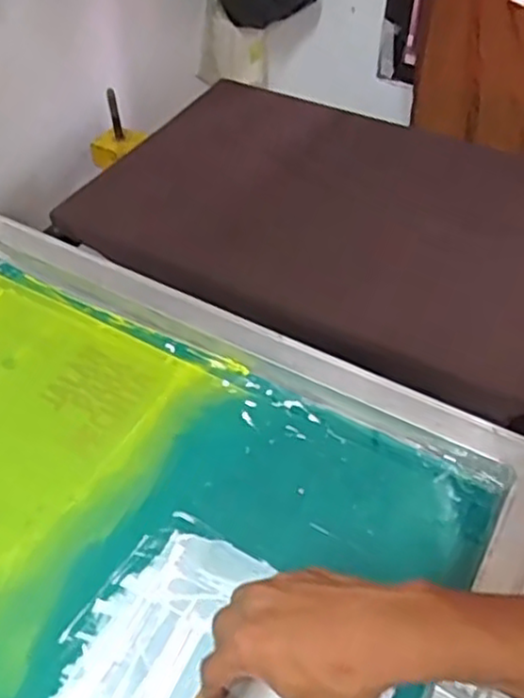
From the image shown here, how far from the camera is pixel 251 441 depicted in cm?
63.0

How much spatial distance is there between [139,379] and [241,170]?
0.38 meters

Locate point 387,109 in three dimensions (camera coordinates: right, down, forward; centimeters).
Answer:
(23.3, -44.3, 126.6)

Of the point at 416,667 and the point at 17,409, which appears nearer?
the point at 416,667

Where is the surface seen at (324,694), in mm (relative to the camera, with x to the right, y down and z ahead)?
(32, 178, 371)

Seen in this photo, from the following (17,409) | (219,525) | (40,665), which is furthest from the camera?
(17,409)

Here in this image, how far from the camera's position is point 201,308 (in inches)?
27.62

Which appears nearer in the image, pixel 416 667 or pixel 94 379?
pixel 416 667

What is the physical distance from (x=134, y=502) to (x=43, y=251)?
1.055 ft

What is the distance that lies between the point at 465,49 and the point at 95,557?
3.171 ft

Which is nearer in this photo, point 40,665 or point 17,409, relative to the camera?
point 40,665

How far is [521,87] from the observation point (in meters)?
1.10

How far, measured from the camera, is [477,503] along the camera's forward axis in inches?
23.20

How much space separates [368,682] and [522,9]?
3.268ft

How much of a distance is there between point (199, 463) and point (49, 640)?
176 millimetres

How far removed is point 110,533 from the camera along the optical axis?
575 mm

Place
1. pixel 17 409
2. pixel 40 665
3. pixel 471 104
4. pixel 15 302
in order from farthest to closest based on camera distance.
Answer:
pixel 471 104 → pixel 15 302 → pixel 17 409 → pixel 40 665

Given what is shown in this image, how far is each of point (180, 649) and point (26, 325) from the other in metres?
0.37

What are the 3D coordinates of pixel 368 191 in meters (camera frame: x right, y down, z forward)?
(0.140, -0.207, 0.905)

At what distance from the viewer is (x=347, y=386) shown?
0.64 meters

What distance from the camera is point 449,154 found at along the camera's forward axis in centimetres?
89.4

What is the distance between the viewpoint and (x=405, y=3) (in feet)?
3.64

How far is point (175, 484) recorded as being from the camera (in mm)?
601
